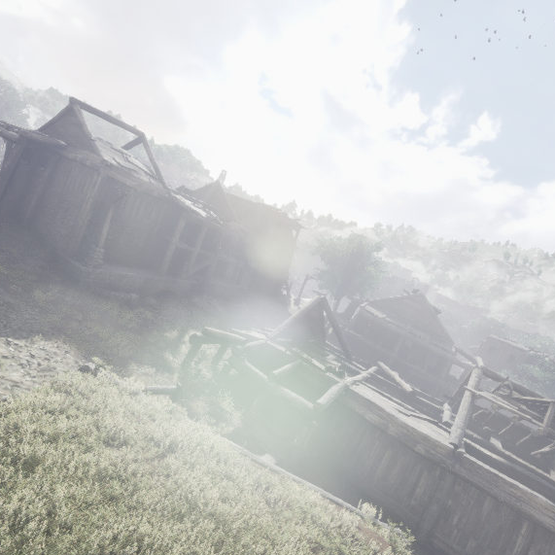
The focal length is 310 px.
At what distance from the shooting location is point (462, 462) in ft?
36.9

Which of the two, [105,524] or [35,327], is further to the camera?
[35,327]

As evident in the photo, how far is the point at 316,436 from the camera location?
43.7 feet

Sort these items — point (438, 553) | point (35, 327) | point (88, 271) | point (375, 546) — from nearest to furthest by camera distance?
point (375, 546)
point (438, 553)
point (35, 327)
point (88, 271)

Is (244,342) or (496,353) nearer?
(244,342)

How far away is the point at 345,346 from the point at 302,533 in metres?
15.7

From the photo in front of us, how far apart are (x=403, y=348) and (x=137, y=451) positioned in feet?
96.5

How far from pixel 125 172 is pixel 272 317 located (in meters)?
18.5

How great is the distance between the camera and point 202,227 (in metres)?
23.7

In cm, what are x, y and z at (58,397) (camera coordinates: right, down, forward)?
(-404, 222, 562)

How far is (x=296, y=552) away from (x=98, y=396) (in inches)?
177

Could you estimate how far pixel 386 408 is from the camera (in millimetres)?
12999

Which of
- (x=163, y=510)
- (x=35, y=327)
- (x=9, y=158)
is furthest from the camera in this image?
(x=9, y=158)

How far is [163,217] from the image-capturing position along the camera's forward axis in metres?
23.0

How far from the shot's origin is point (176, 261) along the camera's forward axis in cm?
2502

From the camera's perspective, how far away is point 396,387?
18573 millimetres

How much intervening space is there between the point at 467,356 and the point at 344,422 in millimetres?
20878

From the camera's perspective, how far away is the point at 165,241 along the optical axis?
2386cm

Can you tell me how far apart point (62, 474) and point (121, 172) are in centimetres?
1880

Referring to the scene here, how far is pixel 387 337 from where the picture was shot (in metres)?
30.7

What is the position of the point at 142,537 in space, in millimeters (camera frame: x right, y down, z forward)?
(-1711, 3303, 3800)

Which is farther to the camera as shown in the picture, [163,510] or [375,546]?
[375,546]

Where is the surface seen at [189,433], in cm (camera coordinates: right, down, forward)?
(-178, 314, 613)
